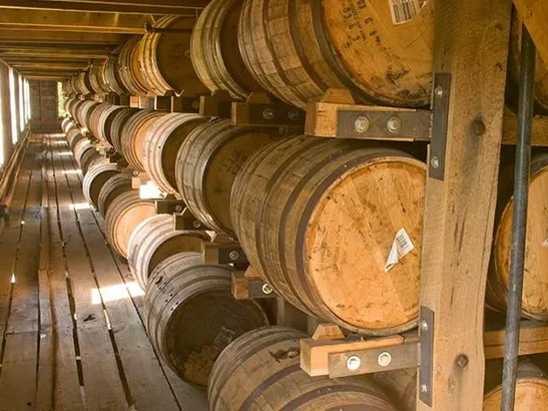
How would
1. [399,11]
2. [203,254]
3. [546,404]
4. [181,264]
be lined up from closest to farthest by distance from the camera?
[399,11] < [546,404] < [203,254] < [181,264]

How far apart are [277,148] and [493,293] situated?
1.03 meters

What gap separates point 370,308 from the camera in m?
2.37

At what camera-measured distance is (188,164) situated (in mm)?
4082

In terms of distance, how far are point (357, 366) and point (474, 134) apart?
0.88 metres

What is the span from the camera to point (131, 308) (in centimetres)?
664

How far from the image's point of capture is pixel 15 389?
16.0 feet

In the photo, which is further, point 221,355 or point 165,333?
point 165,333

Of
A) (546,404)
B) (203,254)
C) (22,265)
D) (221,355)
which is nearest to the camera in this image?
(546,404)

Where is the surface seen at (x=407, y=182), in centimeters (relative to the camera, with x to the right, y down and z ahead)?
(44, -7, 234)

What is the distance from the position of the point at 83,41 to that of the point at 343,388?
779 cm

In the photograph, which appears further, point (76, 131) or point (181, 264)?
point (76, 131)

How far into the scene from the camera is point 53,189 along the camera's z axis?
14701mm

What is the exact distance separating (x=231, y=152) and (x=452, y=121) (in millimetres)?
1687

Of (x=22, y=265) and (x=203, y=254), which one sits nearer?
(x=203, y=254)

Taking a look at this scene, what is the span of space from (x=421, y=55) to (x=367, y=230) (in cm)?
60

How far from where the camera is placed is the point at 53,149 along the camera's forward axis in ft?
76.8

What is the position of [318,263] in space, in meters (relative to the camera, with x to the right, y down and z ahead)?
(0.14, 0.18, 2.27)

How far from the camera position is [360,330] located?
239cm

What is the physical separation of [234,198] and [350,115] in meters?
0.89

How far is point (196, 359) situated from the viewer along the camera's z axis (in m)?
4.56

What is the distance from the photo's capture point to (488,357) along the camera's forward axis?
254cm

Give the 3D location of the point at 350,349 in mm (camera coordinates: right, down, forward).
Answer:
(259, 489, 2418)
